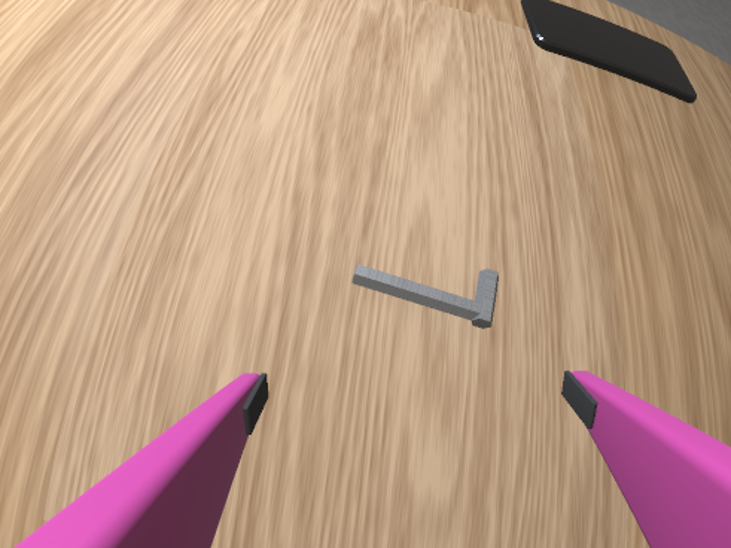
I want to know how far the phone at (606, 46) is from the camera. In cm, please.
30.3 centimeters
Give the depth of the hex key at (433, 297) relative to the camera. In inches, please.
7.2 inches
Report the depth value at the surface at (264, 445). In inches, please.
6.1 inches
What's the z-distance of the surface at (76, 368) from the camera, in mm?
156 millimeters
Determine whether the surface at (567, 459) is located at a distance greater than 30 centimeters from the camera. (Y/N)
N
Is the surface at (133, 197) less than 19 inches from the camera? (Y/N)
Y
